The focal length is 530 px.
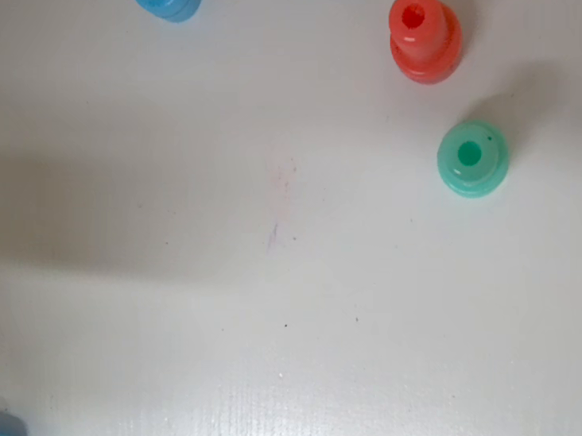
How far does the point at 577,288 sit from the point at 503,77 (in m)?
0.081

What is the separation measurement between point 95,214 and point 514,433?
209mm

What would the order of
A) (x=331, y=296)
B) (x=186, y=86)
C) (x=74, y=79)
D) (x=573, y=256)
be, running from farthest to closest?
(x=74, y=79) > (x=186, y=86) > (x=331, y=296) > (x=573, y=256)

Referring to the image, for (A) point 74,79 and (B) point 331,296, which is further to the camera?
(A) point 74,79

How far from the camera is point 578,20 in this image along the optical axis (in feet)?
0.630

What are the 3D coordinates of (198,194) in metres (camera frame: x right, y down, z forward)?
(-0.039, -0.009, 0.248)

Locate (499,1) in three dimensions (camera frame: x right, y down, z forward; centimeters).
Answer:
(8.0, -7.6, 20.1)

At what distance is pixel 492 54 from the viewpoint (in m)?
0.203

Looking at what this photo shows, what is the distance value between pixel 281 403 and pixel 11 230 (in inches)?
6.23

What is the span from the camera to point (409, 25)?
0.598ft

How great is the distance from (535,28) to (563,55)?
0.014 m

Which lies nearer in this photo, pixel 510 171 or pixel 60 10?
pixel 510 171

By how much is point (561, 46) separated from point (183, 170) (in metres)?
0.163

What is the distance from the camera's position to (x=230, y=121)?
0.792 ft

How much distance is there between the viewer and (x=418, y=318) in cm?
21.4

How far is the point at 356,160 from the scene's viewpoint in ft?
0.728

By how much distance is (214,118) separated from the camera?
0.800ft

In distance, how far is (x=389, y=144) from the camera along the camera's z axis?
0.217 meters

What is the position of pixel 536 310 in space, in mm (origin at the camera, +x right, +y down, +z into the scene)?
(97, 34, 198)

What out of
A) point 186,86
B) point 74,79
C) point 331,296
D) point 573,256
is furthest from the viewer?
point 74,79

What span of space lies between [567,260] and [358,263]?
0.082 m

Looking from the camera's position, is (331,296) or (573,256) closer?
(573,256)

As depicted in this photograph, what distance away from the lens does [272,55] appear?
0.767 ft
